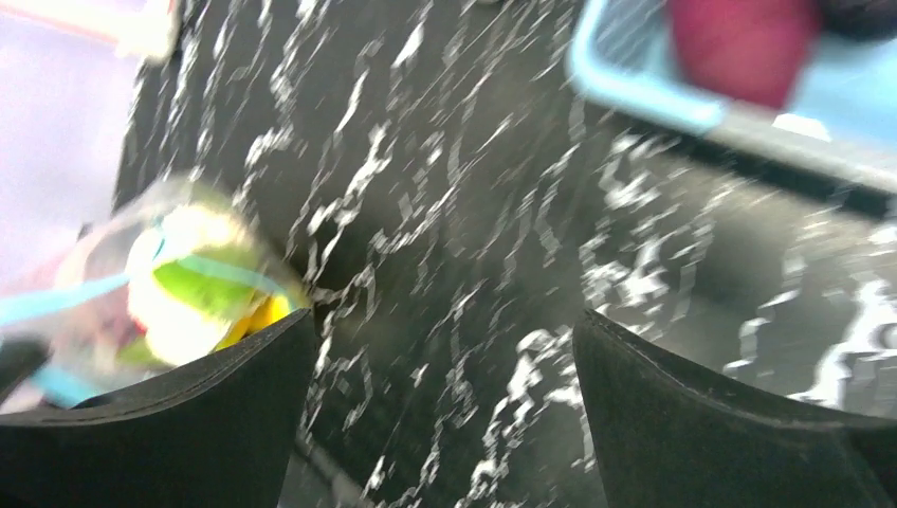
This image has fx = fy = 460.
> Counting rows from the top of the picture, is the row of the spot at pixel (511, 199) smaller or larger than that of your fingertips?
smaller
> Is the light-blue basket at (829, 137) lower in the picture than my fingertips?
no
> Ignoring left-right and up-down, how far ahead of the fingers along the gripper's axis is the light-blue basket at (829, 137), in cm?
about 4.9 cm
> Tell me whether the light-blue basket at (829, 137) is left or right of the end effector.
right
